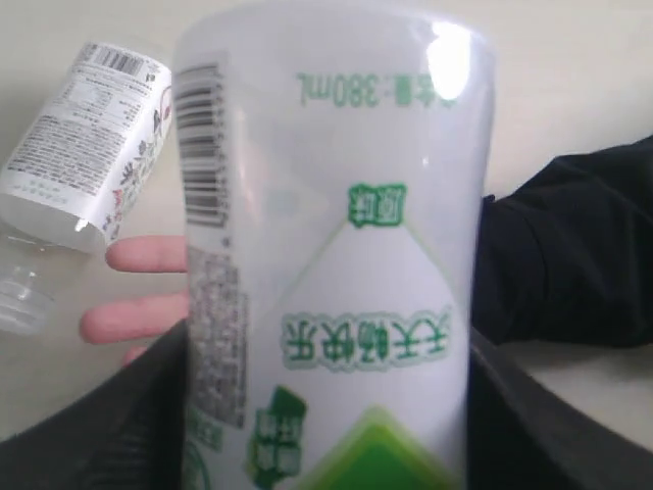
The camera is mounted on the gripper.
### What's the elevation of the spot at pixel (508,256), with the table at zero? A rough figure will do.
79 millimetres

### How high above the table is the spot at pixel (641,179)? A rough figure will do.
110 millimetres

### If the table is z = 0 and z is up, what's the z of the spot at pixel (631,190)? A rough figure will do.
105 millimetres

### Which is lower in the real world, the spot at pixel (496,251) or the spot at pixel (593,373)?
The spot at pixel (593,373)

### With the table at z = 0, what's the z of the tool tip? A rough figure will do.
199 millimetres

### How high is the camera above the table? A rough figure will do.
316 millimetres

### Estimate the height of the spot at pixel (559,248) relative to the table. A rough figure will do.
89 millimetres

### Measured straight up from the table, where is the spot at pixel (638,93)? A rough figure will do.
0 millimetres

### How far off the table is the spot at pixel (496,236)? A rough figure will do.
79 millimetres

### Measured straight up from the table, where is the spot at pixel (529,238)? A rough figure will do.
85 millimetres

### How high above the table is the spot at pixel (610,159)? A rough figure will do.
98 millimetres

